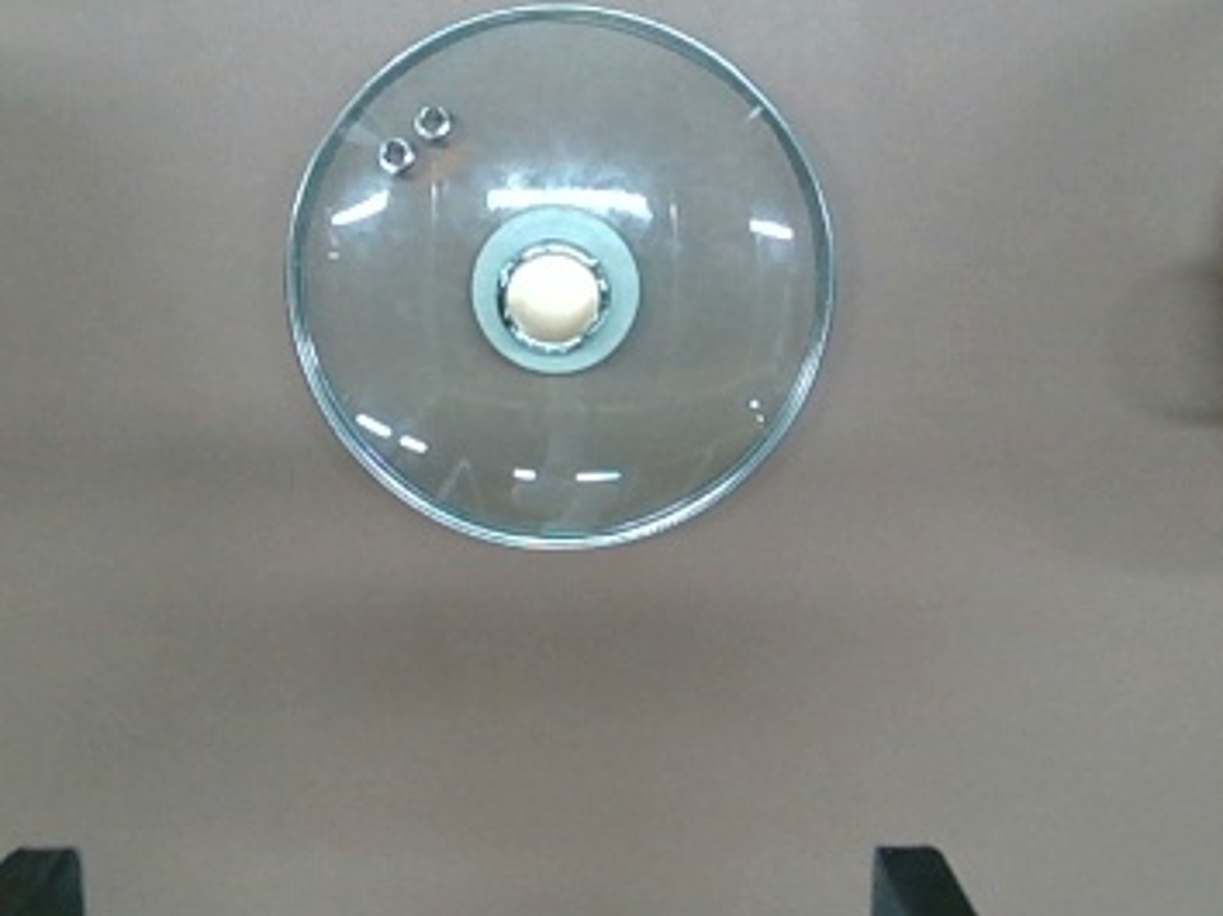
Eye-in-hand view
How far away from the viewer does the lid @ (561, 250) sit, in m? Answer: Roughly 0.563 meters.
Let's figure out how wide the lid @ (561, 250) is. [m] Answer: Somewhere near 0.239 meters.
